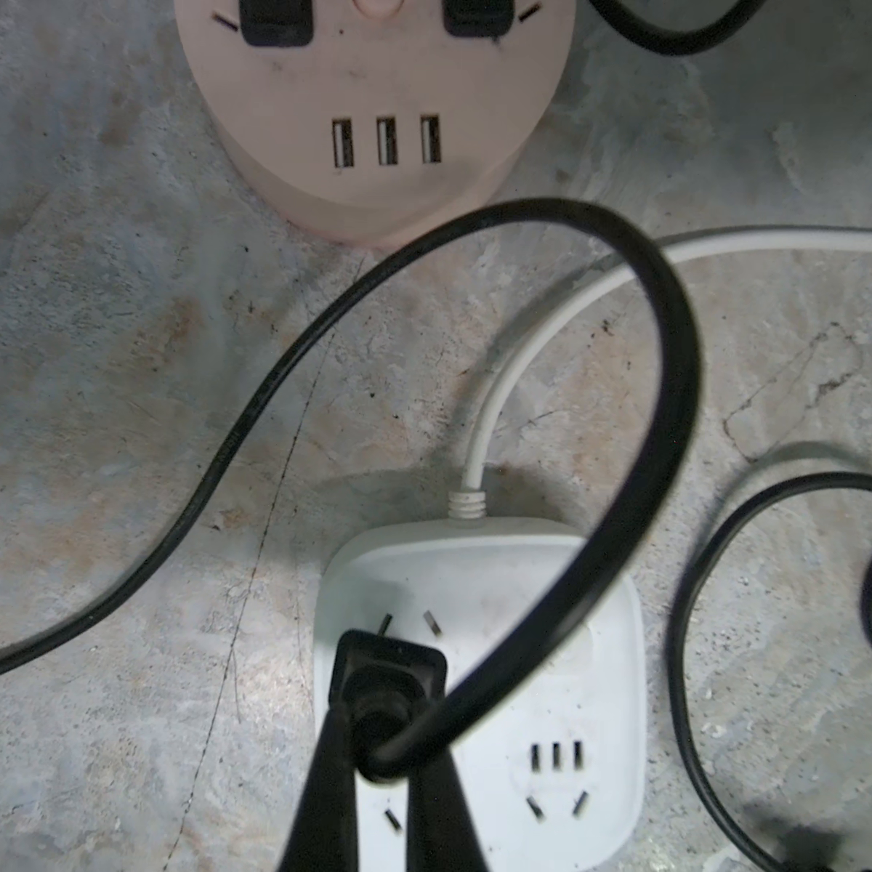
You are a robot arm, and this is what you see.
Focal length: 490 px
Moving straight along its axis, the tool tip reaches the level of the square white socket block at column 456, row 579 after 4 centimeters.
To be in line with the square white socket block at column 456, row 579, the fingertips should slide 2 centimeters right.
